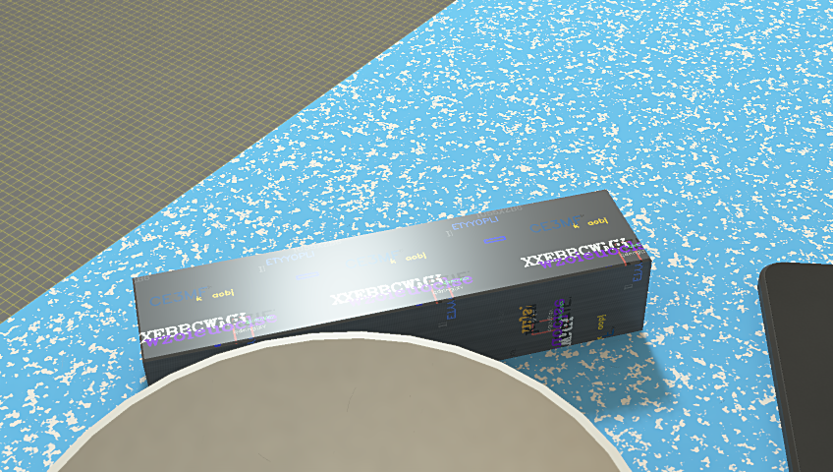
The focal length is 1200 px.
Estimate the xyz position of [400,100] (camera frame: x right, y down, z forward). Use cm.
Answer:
(-0.8, -6.6, 58.7)

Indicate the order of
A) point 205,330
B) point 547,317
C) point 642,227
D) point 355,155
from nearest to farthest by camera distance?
point 205,330 < point 547,317 < point 642,227 < point 355,155

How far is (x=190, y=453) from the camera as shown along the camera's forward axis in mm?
382

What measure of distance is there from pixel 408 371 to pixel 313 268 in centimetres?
6.7

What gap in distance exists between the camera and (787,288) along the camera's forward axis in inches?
18.32

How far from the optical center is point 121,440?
366mm

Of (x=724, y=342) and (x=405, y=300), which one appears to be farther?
(x=724, y=342)

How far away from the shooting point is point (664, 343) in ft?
1.50

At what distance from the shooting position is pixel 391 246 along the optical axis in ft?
1.46

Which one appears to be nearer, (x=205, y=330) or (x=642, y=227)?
(x=205, y=330)

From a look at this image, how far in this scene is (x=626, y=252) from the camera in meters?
0.44

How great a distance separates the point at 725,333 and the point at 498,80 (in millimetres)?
197

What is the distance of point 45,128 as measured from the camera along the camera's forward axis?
1.70m

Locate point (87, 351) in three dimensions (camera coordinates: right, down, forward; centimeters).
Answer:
(-12.6, 4.4, 46.0)

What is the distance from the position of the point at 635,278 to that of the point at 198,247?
184 millimetres

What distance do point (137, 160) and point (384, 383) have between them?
4.278ft

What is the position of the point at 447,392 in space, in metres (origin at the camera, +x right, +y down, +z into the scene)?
(0.010, 0.050, 0.387)

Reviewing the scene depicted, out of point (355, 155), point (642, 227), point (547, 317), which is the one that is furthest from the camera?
point (355, 155)

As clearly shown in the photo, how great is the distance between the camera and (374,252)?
444 millimetres

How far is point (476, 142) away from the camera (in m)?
0.56

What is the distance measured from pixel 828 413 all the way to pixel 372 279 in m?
0.17

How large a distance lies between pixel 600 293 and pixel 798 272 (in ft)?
0.29

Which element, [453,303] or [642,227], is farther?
[642,227]
